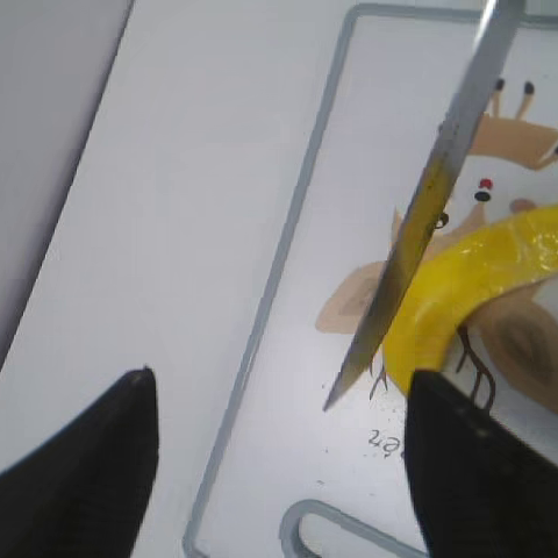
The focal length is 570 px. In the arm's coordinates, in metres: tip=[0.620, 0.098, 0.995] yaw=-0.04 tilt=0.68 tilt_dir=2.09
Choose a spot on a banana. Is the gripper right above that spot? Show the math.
Banana: at (499, 273)
Going straight down, the gripper lands at: (426, 395)
Gap right in the picture ~ 0.042 m
Gap up in the picture ~ 0.060 m
Picture right, in the arm's axes = (cos(yaw), sin(yaw)) = (cos(-0.04), sin(-0.04)) = (0.999, -0.040)
Picture up, in the arm's axes = (-sin(yaw), cos(yaw)) = (0.040, 0.999)
Move = gap right * picture right + gap up * picture up = 0.042 * (0.999, -0.040) + 0.060 * (0.040, 0.999) = (0.044, 0.058) m
New position = tip + move = (0.620, 0.098) + (0.044, 0.058) = (0.664, 0.156) m
Length of the move = sqrt(0.044**2 + 0.058**2) = 0.073 m
Lined up (within 0.02 m)? 0.073 >= 0.02, so no
